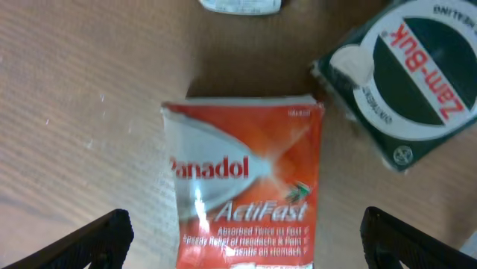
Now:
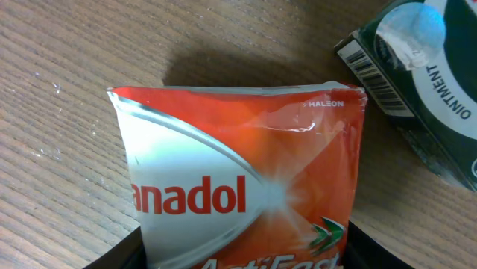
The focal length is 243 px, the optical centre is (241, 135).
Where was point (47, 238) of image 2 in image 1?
[96, 208]
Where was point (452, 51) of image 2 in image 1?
[378, 78]
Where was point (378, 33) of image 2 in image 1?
[330, 64]
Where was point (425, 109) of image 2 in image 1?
[363, 117]
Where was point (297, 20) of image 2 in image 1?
[280, 46]
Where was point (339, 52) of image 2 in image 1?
[310, 72]
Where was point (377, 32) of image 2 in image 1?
[330, 64]
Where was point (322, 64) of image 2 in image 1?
[299, 79]
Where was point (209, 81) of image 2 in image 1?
[216, 91]
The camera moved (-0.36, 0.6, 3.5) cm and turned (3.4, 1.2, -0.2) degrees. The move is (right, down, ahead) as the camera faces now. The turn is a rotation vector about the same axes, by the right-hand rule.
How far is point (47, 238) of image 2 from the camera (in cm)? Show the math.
Same point in image 1: (96, 208)
Lens distortion: small
With the camera's turn undone = (96, 208) rotated by (-3.4, -1.2, 0.2) degrees = (86, 225)
Shift in x = 86 - 47 = 39 px
Pixels from centre = 86 - 241 = -155 px
Depth = (focal length * move right - pixels from centre * move ahead) / shift = (243 * (-0.36) - (-155) * 3.5) / 39 = (-87.48 - (-542.5)) / 39 = 455.02 / 39 = 11.7 cm
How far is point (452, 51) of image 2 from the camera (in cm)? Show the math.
Same point in image 1: (378, 78)
Lens distortion: small
With the camera's turn undone = (378, 78) rotated by (-3.4, -1.2, 0.2) degrees = (370, 94)
Shift in x = 370 - 452 = -82 px
Pixels from centre = 370 - 241 = 129 px
Depth = (focal length * move right - pixels from centre * move ahead) / shift = (243 * (-0.36) - 129 * 3.5) / (-82) = (-87.48 - 451.5) / (-82) = -538.98 / (-82) = 6.6 cm
